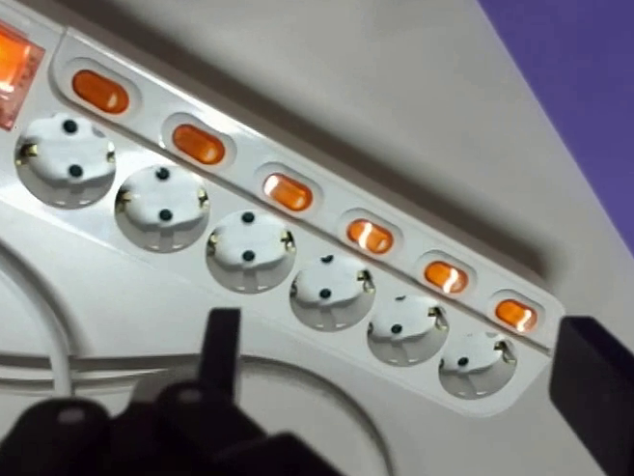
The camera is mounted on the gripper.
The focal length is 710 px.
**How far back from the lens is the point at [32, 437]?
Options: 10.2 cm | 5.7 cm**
10.2 cm

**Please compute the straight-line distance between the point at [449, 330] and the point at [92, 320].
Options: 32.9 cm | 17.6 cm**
17.6 cm

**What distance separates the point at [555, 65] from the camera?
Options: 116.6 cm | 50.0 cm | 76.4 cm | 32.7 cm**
32.7 cm

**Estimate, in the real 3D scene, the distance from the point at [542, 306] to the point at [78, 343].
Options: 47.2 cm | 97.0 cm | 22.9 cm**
22.9 cm

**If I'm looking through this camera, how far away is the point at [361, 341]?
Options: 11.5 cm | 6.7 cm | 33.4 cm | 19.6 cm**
33.4 cm

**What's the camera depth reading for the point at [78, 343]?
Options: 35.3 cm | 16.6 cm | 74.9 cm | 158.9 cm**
35.3 cm

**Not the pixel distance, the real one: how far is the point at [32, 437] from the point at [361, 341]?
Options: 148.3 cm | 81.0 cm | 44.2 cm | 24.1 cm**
24.1 cm

